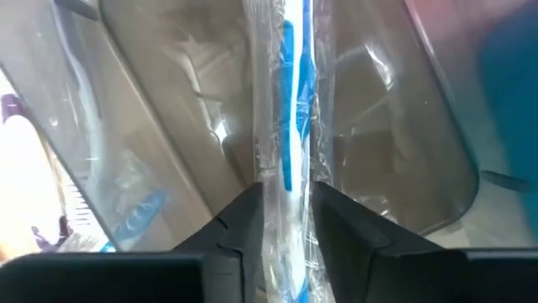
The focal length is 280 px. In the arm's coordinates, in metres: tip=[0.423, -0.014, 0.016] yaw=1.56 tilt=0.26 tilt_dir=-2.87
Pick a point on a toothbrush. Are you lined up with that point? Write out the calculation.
Toothbrush: pixel (298, 76)
Going straight down, the gripper lands at: (294, 195)
Gap right in the image ≈ 0.001 m
Gap up in the image ≈ 0.045 m
Image right, in the arm's axes = (cos(yaw), sin(yaw)) = (cos(1.56), sin(1.56)) = (0.011, 1.000)
Image up, in the arm's axes = (-sin(yaw), cos(yaw)) = (-1.000, 0.011)
Move = gap right * image right + gap up * image up = 0.001 * (0.011, 1.000) + 0.045 * (-1.000, 0.011) = (-0.045, 0.001) m
Goal = tip + move = (0.423, -0.014) + (-0.045, 0.001) = (0.378, -0.013) m
Distance to move = sqrt((-0.045)^2 + 0.001^2) = 0.045 m
Lined up (within 0.02 m)? 0.045 >= 0.02, so no
